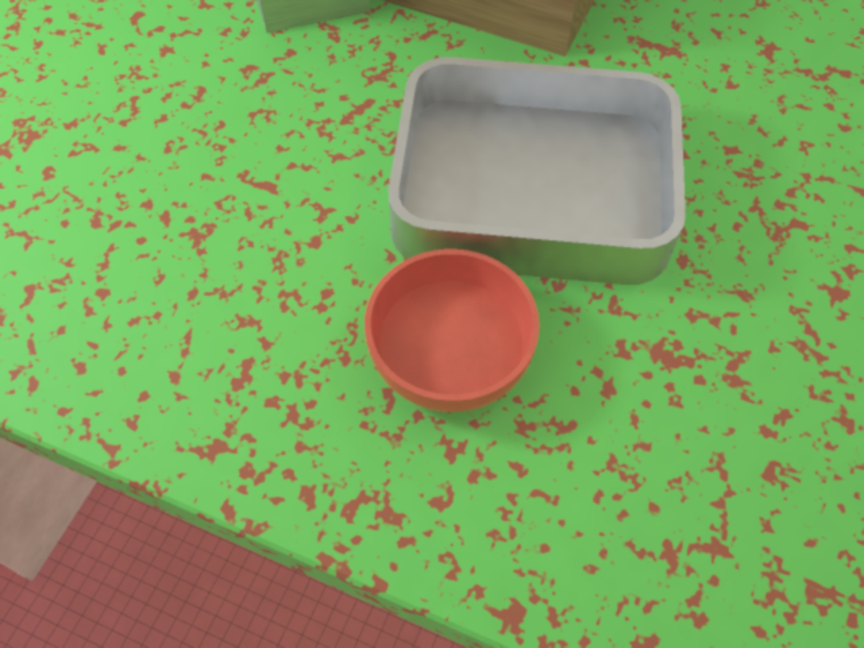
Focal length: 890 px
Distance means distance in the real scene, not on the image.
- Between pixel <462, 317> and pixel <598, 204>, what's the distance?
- about 11cm
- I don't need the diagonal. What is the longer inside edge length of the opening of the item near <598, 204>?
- about 14cm
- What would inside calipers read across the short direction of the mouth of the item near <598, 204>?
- about 11cm
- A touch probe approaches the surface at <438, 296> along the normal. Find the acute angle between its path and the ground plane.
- about 90°
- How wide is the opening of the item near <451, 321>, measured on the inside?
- about 8cm
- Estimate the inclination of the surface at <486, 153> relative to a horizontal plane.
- about 0°
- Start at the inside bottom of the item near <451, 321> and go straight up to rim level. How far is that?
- about 2cm
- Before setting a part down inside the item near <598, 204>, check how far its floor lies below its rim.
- about 3cm
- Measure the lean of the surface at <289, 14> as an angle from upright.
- about 0°
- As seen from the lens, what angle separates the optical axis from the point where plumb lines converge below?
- about 30°
